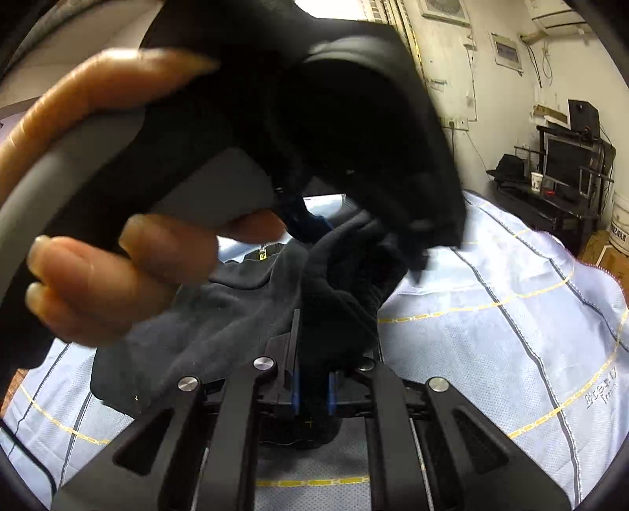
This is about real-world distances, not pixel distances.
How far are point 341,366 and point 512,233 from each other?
458 mm

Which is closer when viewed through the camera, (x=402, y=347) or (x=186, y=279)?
(x=186, y=279)

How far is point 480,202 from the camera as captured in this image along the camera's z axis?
47.7 cm

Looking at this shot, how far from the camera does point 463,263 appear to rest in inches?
11.93

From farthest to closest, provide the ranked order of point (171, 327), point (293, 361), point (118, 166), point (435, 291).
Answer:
point (435, 291) > point (171, 327) > point (293, 361) > point (118, 166)

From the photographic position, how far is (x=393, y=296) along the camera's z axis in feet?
0.876

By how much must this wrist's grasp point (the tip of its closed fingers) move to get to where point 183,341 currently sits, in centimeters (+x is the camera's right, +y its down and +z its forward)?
(-12.5, 4.5, 6.9)

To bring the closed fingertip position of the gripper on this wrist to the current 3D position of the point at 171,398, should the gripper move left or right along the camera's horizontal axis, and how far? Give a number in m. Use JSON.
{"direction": "left", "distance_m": 0.043}

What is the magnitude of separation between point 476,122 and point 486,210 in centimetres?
113.0

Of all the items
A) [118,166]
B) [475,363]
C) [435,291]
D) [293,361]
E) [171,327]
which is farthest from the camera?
[435,291]

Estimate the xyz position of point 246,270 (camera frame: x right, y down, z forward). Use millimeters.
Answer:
(-75, 15, 270)

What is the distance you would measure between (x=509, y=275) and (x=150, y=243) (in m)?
0.377

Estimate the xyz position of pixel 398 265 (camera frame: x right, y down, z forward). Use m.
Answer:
(0.050, 0.005, 0.132)

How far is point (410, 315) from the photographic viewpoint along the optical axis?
23.6 centimetres

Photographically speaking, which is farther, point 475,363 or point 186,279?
point 475,363

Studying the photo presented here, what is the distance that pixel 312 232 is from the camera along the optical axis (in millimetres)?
145

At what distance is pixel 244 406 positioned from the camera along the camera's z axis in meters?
0.056

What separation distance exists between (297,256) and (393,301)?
127 mm

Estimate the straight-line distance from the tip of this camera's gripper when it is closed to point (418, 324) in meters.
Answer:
0.147

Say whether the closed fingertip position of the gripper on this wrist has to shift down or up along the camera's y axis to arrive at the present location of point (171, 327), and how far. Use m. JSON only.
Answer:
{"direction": "down", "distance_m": 0.038}

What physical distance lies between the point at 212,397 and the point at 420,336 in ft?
0.664

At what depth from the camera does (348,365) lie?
0.081 metres

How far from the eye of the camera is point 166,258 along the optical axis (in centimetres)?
5.3

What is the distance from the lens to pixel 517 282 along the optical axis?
237mm

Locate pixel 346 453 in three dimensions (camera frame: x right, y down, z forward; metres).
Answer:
(0.023, 0.128, 0.117)
